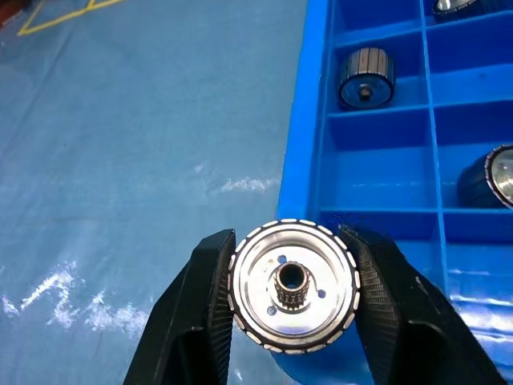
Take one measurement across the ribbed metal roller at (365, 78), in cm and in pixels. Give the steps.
Real size ≈ 3.1 cm
Edges: (340, 78), (394, 78)
Size in the image = 394 - 340 = 54 px
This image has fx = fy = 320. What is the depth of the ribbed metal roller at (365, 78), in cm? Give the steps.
Distance = focal length · real size / size in the image = 320 · 3.1 / 54 = 18.4 cm
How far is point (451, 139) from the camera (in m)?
0.169
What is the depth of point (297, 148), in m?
0.148
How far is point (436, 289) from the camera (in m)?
0.069
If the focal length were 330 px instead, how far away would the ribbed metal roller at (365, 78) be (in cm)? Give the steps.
Distance = focal length · real size / size in the image = 330 · 3.1 / 54 = 18.9 cm
